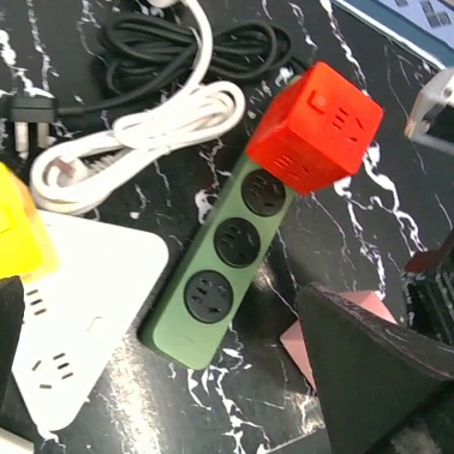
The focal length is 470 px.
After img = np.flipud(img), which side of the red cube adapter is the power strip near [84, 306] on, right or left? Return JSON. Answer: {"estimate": "left"}
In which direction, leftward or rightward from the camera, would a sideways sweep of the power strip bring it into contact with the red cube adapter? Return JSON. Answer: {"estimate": "rightward"}
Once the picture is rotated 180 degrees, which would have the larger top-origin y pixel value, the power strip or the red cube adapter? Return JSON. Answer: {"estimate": "the red cube adapter"}
